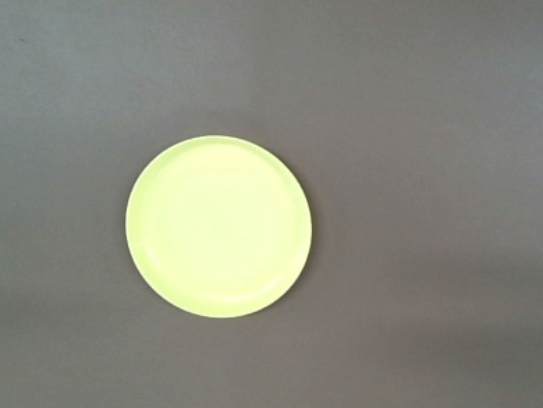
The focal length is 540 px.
In this image, the depth of the spot at 490,6 is roughly 21 inches.
The spot at 233,120 appears at a camera distance of 22 inches.
The distance from the spot at 490,6 to the spot at 233,120 is 11 inches.
Relative to the camera, the spot at 518,394 sits at a depth of 22 inches.
The distance between the camera and the spot at 500,28 comes out to 21 inches.
The Euclidean distance from the spot at 518,394 to the spot at 500,28 measures 15 inches.
